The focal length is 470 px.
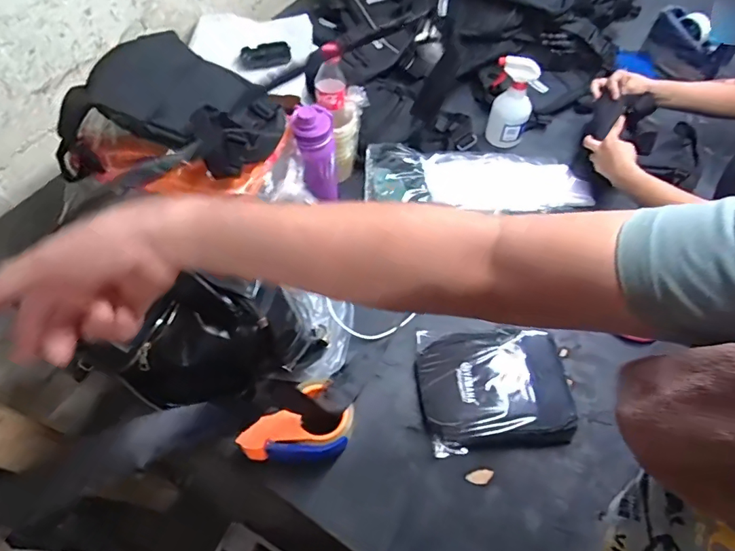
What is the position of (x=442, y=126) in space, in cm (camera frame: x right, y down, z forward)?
(16.2, -32.3, 101.3)

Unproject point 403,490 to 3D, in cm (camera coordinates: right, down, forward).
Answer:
(4.9, 29.4, 64.1)

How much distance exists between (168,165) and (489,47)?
82.3cm

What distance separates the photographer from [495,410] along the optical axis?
26.92 inches

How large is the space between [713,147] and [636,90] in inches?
9.19

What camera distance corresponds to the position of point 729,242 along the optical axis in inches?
9.86

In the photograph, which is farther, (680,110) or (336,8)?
(336,8)

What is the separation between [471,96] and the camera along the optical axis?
44.43 inches

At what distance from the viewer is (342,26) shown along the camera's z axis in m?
1.159

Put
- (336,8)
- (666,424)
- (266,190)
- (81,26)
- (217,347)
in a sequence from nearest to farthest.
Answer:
1. (666,424)
2. (217,347)
3. (266,190)
4. (81,26)
5. (336,8)

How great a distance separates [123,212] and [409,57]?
897 mm

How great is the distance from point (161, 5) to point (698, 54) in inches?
48.86

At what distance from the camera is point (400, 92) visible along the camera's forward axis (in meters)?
1.029

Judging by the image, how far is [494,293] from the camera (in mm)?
358

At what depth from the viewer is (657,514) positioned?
1.199 ft

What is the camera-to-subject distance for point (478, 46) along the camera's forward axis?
105.7cm

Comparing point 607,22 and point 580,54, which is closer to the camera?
point 580,54

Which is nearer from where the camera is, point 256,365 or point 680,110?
point 256,365

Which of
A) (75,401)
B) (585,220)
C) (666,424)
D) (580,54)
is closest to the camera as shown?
(666,424)

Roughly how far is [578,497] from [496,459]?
0.117 meters

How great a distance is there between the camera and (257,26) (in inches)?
41.52

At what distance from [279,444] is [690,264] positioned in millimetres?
528

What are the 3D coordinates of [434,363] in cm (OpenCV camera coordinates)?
(10.5, 13.8, 73.9)
